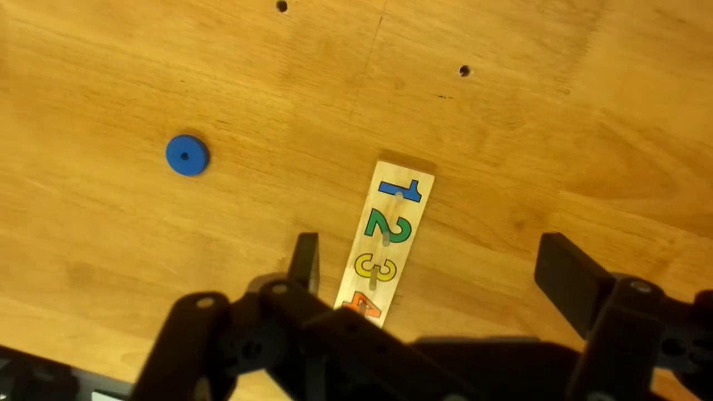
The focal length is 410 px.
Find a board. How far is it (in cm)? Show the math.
Position in the image: (370, 249)
Edge pixels: (356, 233), (409, 252)
Size in the image = √((409 − 356)² + (252 − 233)²) = 56 px
True size ≈ 5.7 cm
Distance from the camera = focal length × true size / size in the image = 410 × 5.7 / 56 = 41.7 cm
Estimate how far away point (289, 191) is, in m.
0.399
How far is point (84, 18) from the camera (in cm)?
36.0
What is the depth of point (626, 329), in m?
0.091
